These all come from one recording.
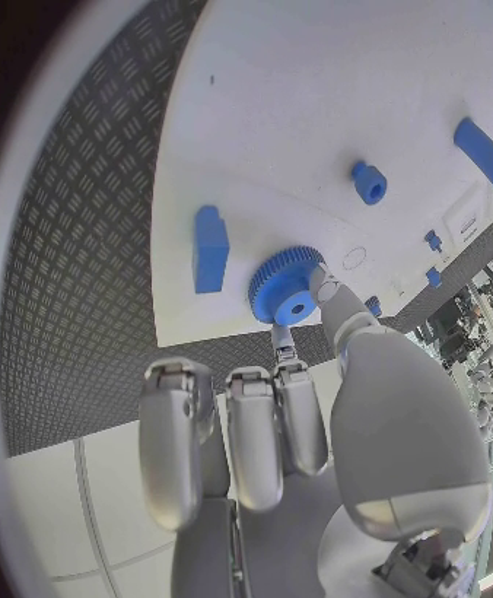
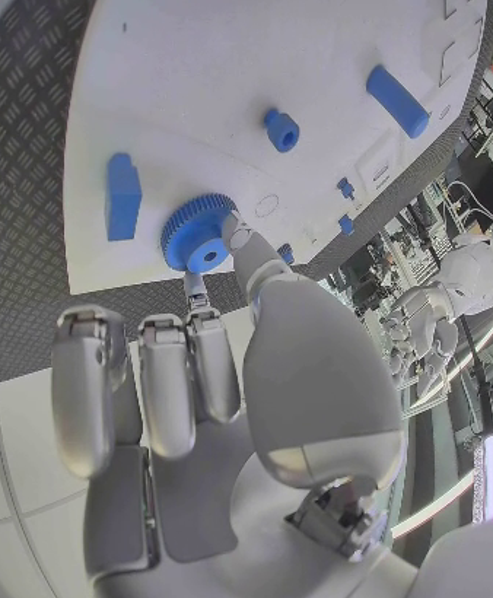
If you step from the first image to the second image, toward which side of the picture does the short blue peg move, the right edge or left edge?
left edge
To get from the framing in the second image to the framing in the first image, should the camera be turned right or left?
left
